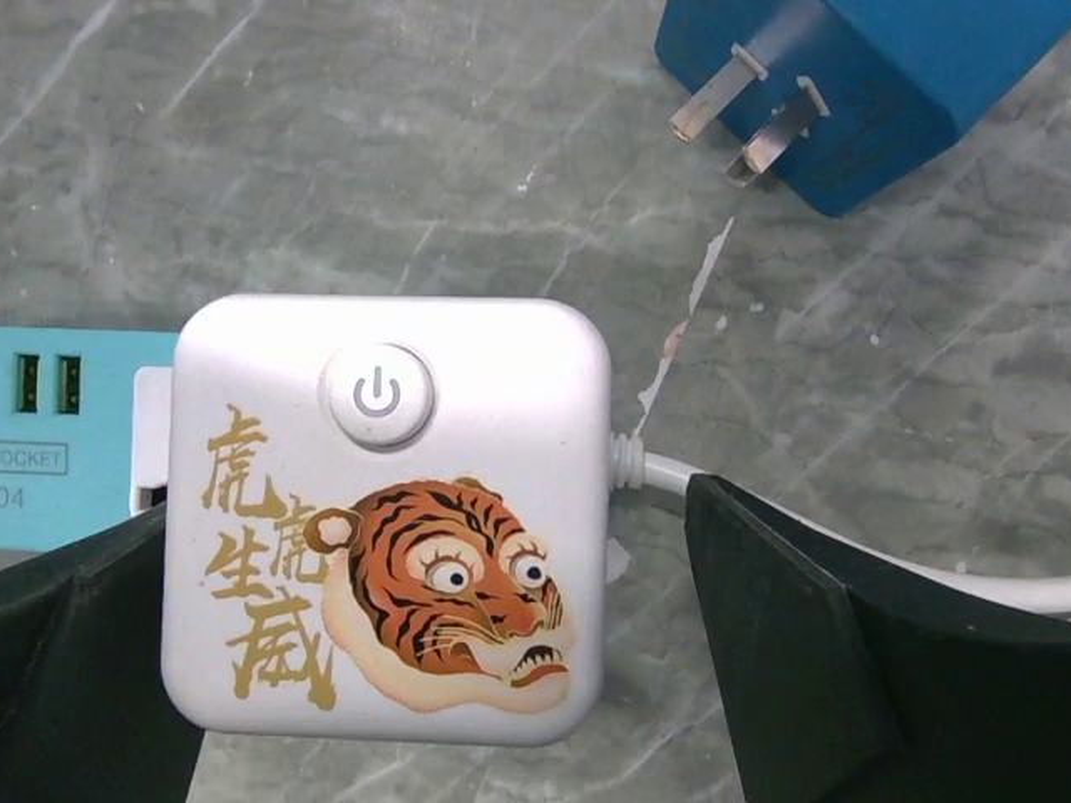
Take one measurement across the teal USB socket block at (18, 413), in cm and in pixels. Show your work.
True span ≈ 4.8 cm
Edges: (14, 549), (22, 328)
Apparent span = √((22 - 14)² + (549 - 328)²) = 221 px
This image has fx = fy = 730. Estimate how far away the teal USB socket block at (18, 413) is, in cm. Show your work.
Depth = focal length · true span / apparent span = 730 · 4.8 / 221 = 15.9 cm
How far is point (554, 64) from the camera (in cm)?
17.8
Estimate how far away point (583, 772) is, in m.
0.178
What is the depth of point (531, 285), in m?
0.179
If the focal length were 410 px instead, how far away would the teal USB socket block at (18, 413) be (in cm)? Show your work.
Depth = focal length · true span / apparent span = 410 · 4.8 / 221 = 8.9 cm
